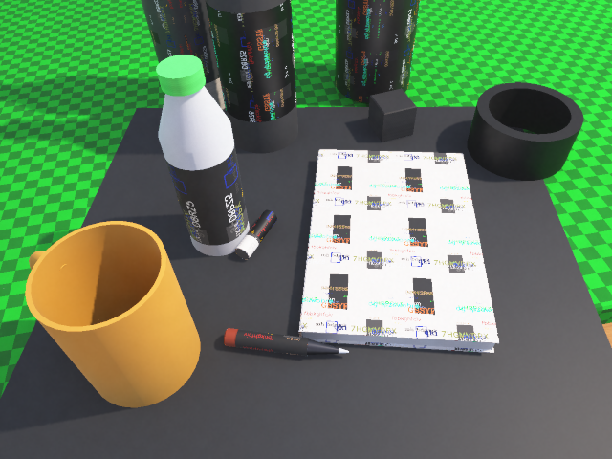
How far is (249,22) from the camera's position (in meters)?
0.42

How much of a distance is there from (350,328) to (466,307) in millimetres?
89

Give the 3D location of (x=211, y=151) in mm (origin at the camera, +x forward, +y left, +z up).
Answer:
(349, 67, 55)

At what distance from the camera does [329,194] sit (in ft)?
1.49

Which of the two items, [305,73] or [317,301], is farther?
[305,73]

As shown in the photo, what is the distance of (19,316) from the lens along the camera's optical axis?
39.7 centimetres

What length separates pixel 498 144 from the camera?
0.47 m

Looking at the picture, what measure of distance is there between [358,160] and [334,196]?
0.06m

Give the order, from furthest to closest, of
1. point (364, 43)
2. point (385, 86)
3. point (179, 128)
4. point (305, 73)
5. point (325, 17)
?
1. point (325, 17)
2. point (305, 73)
3. point (385, 86)
4. point (364, 43)
5. point (179, 128)

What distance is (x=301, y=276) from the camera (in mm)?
412

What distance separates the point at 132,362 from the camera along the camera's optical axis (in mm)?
299

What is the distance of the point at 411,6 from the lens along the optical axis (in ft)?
1.63

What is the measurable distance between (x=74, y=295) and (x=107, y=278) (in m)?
0.03

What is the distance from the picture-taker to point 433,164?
1.566 feet

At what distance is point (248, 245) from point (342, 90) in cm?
25.4

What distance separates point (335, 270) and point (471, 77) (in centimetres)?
35.3

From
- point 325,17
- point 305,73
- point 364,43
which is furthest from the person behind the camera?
point 325,17

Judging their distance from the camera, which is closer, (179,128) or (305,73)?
(179,128)

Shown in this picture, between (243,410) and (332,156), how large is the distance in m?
0.26

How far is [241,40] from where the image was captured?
42.8 cm

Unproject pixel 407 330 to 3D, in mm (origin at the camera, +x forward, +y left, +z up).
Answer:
(358, -74, -74)

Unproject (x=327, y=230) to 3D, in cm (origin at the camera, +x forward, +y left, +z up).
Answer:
(42.5, -1.9, -0.1)

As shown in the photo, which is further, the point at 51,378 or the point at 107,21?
the point at 107,21
